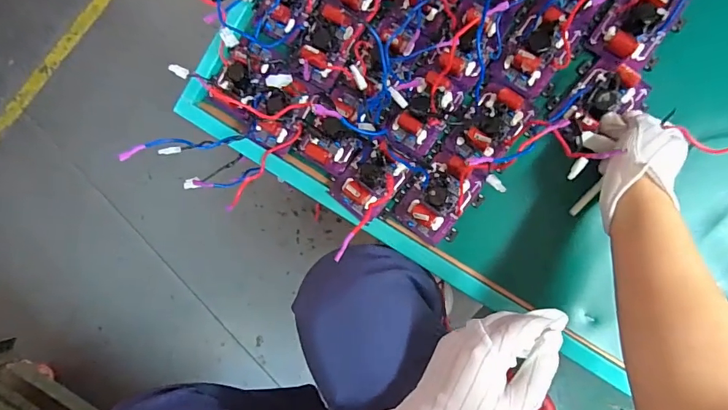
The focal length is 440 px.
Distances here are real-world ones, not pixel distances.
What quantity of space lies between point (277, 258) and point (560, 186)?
0.724m

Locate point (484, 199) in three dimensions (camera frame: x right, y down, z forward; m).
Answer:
(0.140, -0.006, 0.510)

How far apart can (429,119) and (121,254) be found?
0.982m

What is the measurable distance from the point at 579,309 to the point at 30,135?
137.9 cm

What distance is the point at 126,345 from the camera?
1153 mm

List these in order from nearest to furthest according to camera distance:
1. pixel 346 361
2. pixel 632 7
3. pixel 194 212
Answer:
1. pixel 346 361
2. pixel 632 7
3. pixel 194 212

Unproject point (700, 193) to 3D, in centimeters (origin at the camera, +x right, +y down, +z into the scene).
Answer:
(36.7, -1.2, 47.0)

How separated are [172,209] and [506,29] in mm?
895

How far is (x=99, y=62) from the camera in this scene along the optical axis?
1.145 metres

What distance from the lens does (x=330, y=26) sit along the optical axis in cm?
54.7

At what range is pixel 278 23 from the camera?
560 millimetres

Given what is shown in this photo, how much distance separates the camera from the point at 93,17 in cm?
118.8

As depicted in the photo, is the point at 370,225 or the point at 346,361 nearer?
the point at 346,361

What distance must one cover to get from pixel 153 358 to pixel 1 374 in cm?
29.4

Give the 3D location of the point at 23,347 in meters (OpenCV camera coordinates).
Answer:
(-0.832, 0.350, 1.116)

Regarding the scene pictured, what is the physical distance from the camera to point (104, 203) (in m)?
1.167

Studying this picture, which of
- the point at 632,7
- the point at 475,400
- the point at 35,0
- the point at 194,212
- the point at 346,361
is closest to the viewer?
the point at 475,400

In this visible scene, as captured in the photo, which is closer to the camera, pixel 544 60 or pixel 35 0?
pixel 544 60

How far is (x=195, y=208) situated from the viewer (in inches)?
42.27

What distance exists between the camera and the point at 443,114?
51.8 centimetres

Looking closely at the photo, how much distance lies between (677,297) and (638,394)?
0.261 ft

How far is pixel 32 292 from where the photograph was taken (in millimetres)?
1140

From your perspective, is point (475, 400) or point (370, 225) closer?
point (475, 400)
